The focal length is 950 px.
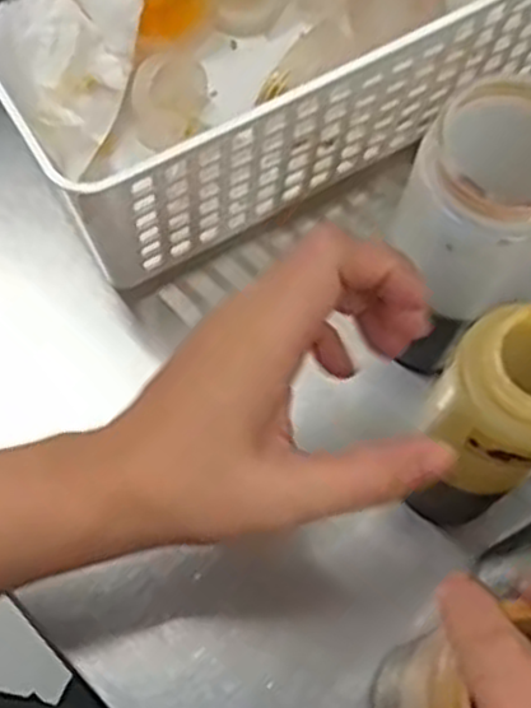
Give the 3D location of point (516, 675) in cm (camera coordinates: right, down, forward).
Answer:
(5.8, 7.5, 22.4)

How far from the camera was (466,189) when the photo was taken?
0.313 m

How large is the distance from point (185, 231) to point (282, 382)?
6.47 inches

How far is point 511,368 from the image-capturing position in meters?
0.297

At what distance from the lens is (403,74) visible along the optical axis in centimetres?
40.2

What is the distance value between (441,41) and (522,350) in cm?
15.8

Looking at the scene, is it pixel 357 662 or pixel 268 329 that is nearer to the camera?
pixel 268 329

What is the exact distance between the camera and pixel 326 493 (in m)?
0.291

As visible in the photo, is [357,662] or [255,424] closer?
[255,424]

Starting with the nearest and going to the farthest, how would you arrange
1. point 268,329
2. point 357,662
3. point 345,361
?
1. point 268,329
2. point 345,361
3. point 357,662

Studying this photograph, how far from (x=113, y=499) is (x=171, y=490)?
0.019 metres

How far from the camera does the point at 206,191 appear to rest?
1.328 ft

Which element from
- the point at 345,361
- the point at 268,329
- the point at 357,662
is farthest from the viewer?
the point at 357,662

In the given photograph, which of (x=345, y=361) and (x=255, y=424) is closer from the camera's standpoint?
(x=255, y=424)

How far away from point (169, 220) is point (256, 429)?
0.493ft

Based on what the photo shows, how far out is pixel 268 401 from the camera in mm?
288

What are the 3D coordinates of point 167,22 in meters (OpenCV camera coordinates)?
(-0.053, -0.176, 0.503)

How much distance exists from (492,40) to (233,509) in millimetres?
250

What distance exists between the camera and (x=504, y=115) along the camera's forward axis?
1.104ft

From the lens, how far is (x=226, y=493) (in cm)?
29.0

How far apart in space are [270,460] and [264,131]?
152 millimetres

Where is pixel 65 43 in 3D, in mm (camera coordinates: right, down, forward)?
(-96, -147, 447)

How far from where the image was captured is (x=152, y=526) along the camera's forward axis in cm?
29.3
